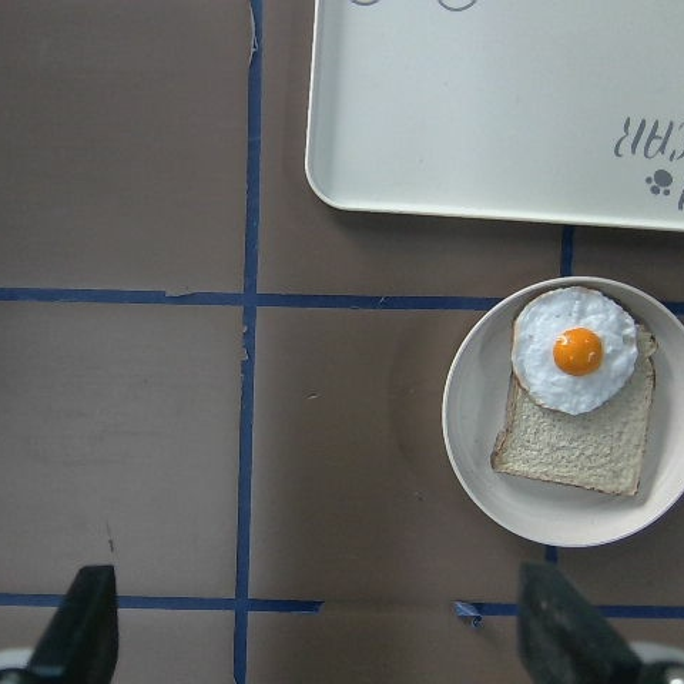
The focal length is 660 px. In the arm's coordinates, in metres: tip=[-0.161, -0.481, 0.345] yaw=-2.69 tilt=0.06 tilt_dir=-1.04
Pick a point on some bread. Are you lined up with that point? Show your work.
Bread: at (593, 449)
Spot straight below the gripper: (279, 397)
Offset right in the image ≈ 0.235 m
Offset up in the image ≈ -0.040 m
Image right, in the arm's axes = (cos(yaw), sin(yaw)) = (cos(-2.69), sin(-2.69)) = (-0.900, -0.436)
Image up, in the arm's axes = (-sin(yaw), cos(yaw)) = (0.436, -0.900)
Move = offset right * image right + offset up * image up = 0.235 * (-0.900, -0.436) + (-0.040) * (0.436, -0.900) = (-0.229, -0.066) m
Goal = tip + move = (-0.161, -0.481) + (-0.229, -0.066) = (-0.390, -0.547) m
Length of the move = sqrt((-0.229)^2 + (-0.066)^2) = 0.238 m
Lined up (within 0.02 m)? 0.238 >= 0.02, so no
